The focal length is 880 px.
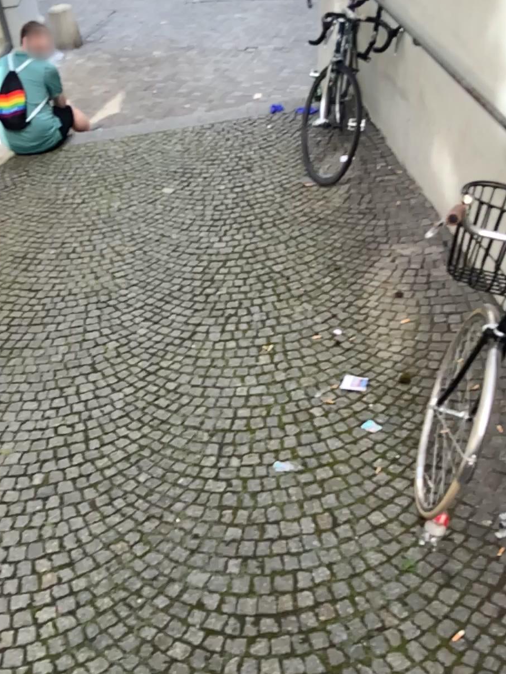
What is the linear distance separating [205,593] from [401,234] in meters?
2.45

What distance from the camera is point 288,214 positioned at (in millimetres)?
4959

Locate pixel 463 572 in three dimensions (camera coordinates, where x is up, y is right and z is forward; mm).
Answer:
(-695, 620, 2636)

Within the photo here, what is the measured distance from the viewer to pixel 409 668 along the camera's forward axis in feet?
7.85

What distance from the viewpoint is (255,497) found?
304cm

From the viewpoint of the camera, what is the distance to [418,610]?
100 inches

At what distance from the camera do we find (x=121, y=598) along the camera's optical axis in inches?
107

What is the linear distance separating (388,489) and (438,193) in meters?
1.94

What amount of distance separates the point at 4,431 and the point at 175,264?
149 centimetres

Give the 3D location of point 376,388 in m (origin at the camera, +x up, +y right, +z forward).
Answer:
(-0.21, 0.48, 3.50)

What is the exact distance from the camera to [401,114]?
4940 mm

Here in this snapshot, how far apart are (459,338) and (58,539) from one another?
1797 mm

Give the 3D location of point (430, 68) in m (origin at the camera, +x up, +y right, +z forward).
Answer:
(1.29, 0.85, 4.30)

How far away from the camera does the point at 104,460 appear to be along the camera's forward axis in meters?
3.30

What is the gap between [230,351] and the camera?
12.7 feet

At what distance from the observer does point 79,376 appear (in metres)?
3.81
